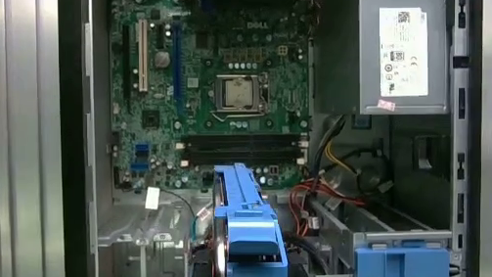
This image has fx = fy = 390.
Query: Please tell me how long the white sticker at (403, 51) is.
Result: 7.8 cm
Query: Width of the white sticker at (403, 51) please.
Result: 4.2 cm
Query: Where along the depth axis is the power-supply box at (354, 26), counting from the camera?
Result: 35.3 cm
